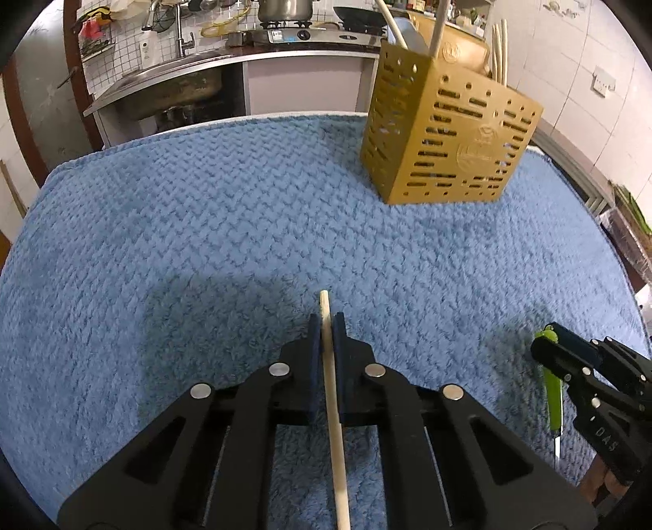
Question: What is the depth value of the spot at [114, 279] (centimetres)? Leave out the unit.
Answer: 14.1

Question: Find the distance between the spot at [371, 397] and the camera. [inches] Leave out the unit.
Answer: 2.7

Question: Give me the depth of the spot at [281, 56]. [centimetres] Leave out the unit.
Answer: 68.1

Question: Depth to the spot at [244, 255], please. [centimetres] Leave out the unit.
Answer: 16.5

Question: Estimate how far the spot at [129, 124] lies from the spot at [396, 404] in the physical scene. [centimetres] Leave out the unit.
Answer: 112.6

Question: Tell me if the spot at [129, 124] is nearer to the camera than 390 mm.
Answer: no

